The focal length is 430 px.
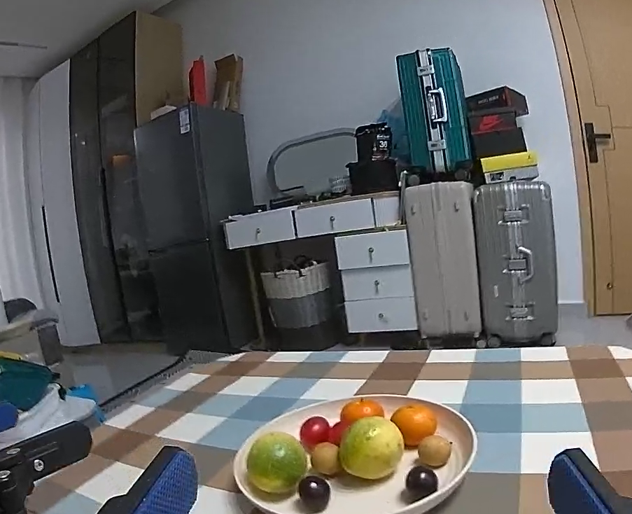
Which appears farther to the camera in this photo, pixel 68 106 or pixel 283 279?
pixel 68 106

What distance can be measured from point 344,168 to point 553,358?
2.080m

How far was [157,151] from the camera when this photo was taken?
241.3cm

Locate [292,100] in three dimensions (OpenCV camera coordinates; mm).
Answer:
(-169, -991, 2591)

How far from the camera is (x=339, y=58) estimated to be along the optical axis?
2.430 metres

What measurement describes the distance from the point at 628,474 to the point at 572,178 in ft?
7.146

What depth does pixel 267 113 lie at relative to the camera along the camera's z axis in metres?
2.671

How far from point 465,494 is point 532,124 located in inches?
88.74

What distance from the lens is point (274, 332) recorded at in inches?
96.51

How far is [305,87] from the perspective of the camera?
254.2cm

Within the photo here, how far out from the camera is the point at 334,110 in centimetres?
248.6

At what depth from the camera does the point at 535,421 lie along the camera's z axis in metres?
0.347

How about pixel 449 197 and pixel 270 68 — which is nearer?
pixel 449 197

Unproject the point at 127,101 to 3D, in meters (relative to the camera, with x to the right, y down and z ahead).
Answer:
(-1.302, -1.102, 2.614)

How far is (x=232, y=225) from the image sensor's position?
2.266m

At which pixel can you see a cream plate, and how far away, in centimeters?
(458, 443), 32.1 centimeters

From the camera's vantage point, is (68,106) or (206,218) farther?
(68,106)

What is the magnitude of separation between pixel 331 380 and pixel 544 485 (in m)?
0.338
